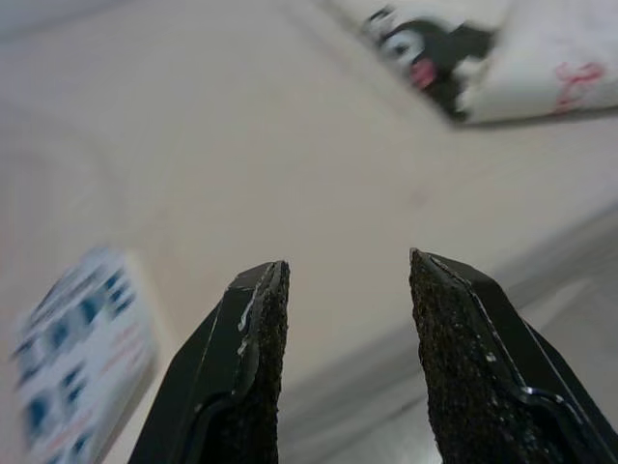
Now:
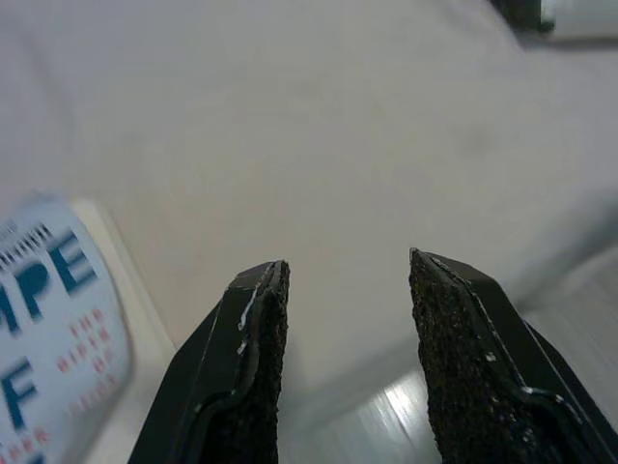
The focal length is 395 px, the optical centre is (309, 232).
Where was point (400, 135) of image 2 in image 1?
[358, 197]
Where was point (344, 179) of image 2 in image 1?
[315, 229]
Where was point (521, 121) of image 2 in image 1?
[451, 181]
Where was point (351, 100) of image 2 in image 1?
[322, 173]
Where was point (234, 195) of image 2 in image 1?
[233, 244]
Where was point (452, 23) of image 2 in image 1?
[398, 116]
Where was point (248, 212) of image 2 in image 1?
[244, 255]
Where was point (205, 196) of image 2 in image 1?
[212, 246]
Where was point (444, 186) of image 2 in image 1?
[392, 231]
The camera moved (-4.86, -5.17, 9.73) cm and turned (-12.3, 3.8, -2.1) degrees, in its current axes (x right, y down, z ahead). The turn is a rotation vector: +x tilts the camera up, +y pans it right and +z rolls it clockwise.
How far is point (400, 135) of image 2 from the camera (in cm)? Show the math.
Match in image 1: (358, 197)
Lens distortion: small
With the camera's turn undone = (358, 197) rotated by (12.3, -3.8, 2.1) degrees = (336, 110)
Disparity in x = 336 - 400 = -64 px
Pixels from centre = 336 - 309 = 27 px
Depth = (focal length * move right - pixels from centre * move ahead) / disparity = (395 * (-4.86) - 27 * 9.73) / (-64) = (-1919.7 - 262.71) / (-64) = -2182.41 / (-64) = 34.1 cm
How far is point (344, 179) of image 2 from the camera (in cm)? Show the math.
Match in image 1: (315, 229)
Lens distortion: small
With the camera's turn undone = (315, 229) rotated by (12.3, -3.8, 2.1) degrees = (290, 142)
Disparity in x = 290 - 344 = -54 px
Pixels from centre = 290 - 309 = -19 px
Depth = (focal length * move right - pixels from centre * move ahead) / disparity = (395 * (-4.86) - (-19) * 9.73) / (-54) = (-1919.7 - (-184.87)) / (-54) = -1734.83 / (-54) = 32.1 cm
